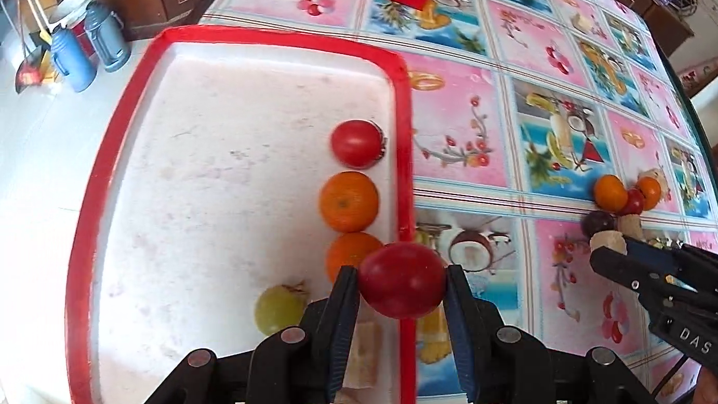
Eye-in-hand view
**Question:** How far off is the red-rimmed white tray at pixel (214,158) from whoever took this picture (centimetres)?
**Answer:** 18.5 cm

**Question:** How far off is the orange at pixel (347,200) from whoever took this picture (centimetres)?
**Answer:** 17.4 cm

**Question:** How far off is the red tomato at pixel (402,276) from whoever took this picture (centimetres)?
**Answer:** 10.5 cm

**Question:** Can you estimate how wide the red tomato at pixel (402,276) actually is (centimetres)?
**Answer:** 3.1 cm

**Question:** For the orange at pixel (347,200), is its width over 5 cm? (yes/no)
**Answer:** no

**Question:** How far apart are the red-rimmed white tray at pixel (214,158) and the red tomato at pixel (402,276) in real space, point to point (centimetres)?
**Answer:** 15.4 cm

